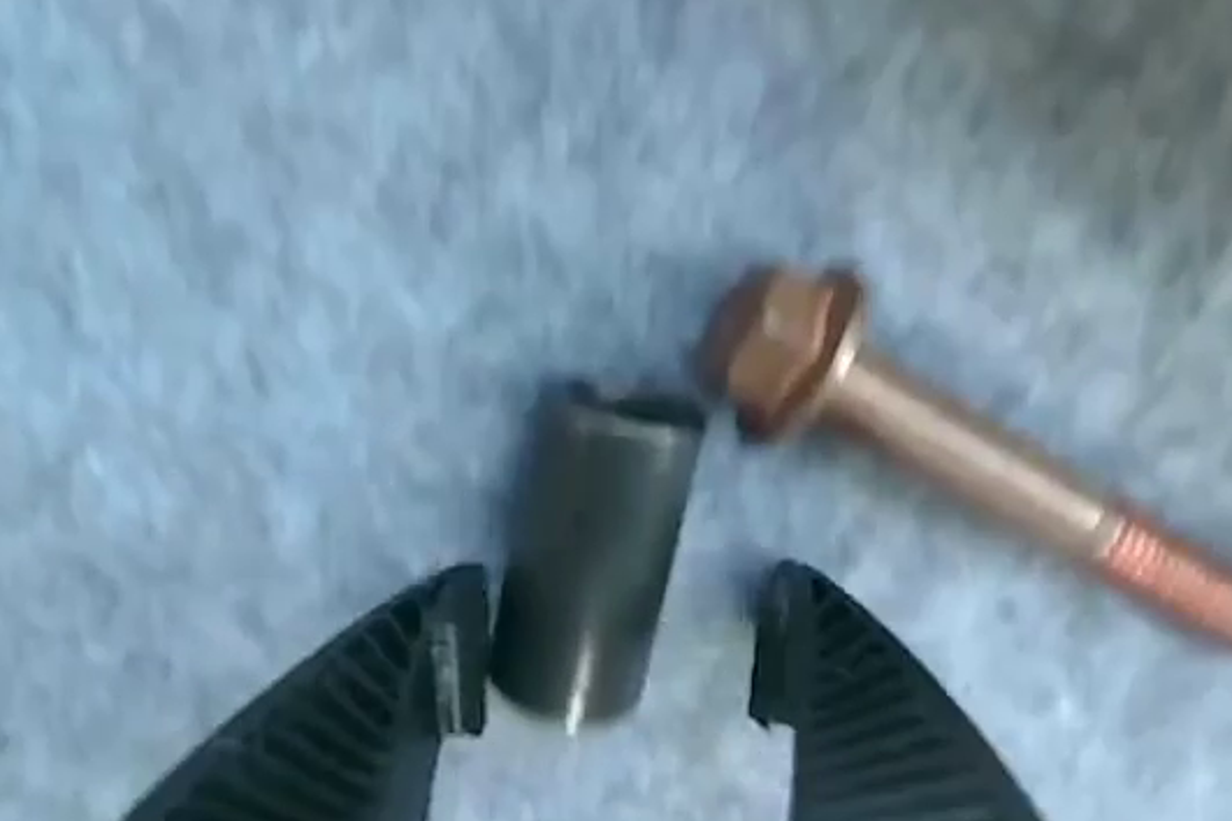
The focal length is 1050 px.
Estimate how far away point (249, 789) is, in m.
0.088
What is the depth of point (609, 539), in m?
0.116
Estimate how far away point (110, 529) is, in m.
0.127
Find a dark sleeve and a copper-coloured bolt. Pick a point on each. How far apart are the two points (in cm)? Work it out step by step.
Dark sleeve: at (595, 541), depth ~ 11.6 cm
Copper-coloured bolt: at (984, 471), depth ~ 11.6 cm
Offset in the image plane ~ 4.3 cm
Depth offset = 11.6 - 11.6 = 0.0 cm
Distance = sqrt(offset in the image plane**2 + depth offset**2) = sqrt(4.3**2 + 0.0**2) = 4.3 cm
